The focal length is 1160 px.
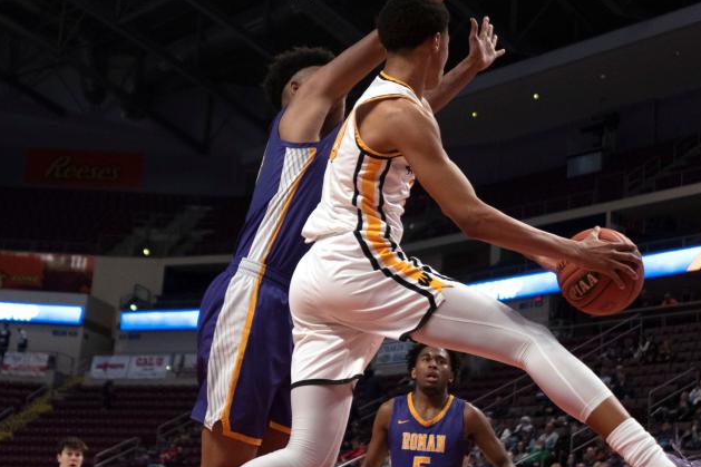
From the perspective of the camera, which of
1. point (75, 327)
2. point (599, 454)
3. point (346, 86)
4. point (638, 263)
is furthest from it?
point (75, 327)

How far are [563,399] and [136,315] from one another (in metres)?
31.8

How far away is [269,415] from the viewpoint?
456 cm

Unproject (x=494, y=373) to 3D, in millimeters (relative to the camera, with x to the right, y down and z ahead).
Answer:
(3197, 3123, 25711)

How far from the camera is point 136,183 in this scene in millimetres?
38862

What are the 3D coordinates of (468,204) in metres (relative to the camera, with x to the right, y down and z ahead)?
(0.40, -0.10, 3.89)

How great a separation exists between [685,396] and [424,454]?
43.3 feet

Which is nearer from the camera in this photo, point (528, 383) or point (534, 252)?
point (534, 252)

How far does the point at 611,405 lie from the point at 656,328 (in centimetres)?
2083

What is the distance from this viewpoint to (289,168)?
478 centimetres

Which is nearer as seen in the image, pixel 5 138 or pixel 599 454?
pixel 599 454

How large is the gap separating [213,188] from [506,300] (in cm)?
1371

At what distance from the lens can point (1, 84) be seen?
37976 mm

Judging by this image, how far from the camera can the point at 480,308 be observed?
3890mm

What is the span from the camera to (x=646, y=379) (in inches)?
817

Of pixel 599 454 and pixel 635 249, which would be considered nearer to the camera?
pixel 635 249

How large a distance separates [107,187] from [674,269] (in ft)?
67.4

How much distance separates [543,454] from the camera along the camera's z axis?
17.5 meters

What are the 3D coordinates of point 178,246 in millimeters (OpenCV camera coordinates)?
(-5362, 417, 36442)

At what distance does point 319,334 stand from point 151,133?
115ft

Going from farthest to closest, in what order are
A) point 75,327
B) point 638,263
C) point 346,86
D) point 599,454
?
point 75,327 > point 599,454 > point 346,86 > point 638,263

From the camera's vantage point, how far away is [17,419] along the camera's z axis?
103 ft

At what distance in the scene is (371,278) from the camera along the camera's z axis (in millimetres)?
3944
